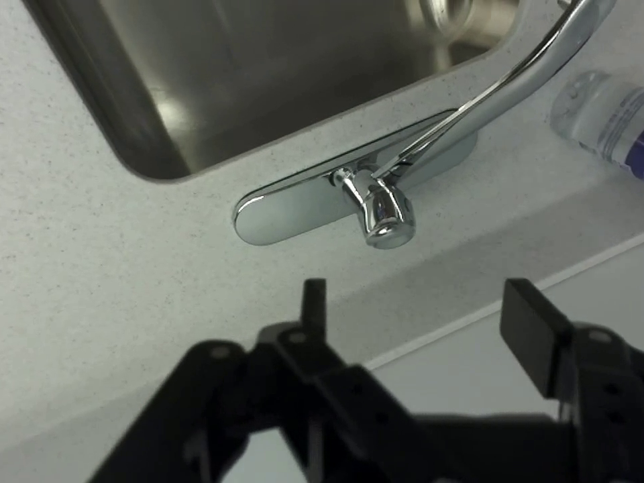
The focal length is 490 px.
depth of the point at (193, 286) relative to the faucet at (386, 215), how much more
~3.5 in.
depth of the point at (316, 244) relative to the point at (497, 452), how much more
~16.7 in.
What's the distance to the point at (354, 183) from the camera position?
~17.9 in.
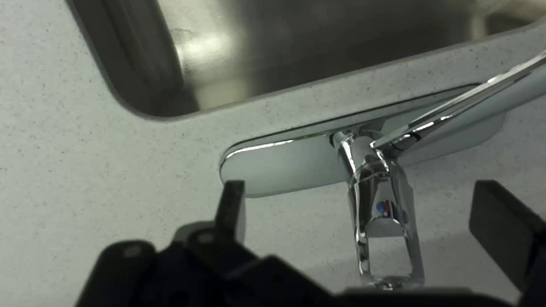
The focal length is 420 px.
depth of the point at (461, 137) relative to the faucet at (374, 191), how much more
~2.8 in.
depth of the point at (481, 3) relative to the point at (368, 125), how much more
~3.3 in.
What's the distance to the point at (392, 34) from the camera position?
~18.4 in.
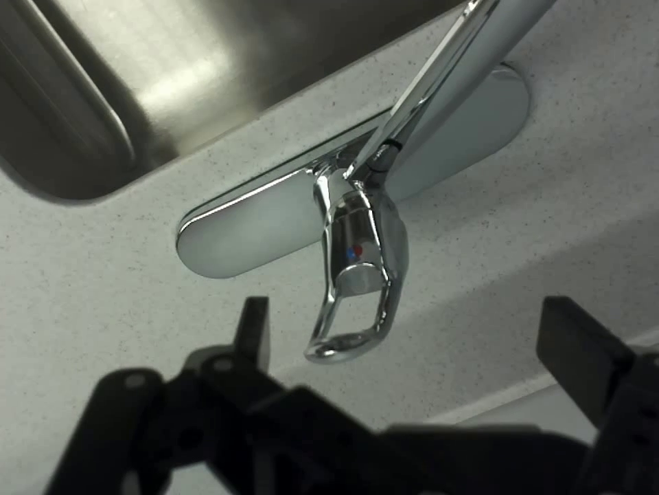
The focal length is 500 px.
depth of the point at (280, 146) relative to the shiny chrome faucet at (357, 234), how much more
~2.5 in.
depth of the point at (47, 407) relative to the point at (9, 166), how much more
~4.1 in.
What's the distance to the point at (71, 252) from the camera position?
~13.6 in.
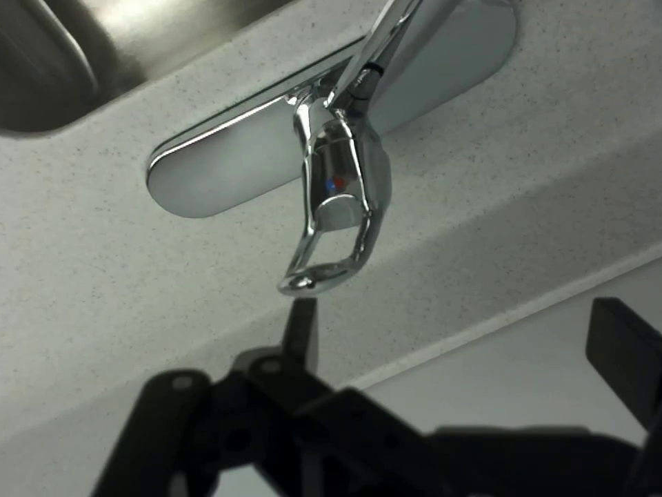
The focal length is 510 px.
depth of the point at (489, 49) relative to the shiny chrome faucet at (336, 159), how much more
~2.2 in.
depth of the point at (248, 167) relative to the point at (334, 177), how much more
~3.4 in.
What's the distance to the point at (408, 134) from the camera position?
~13.8 in.
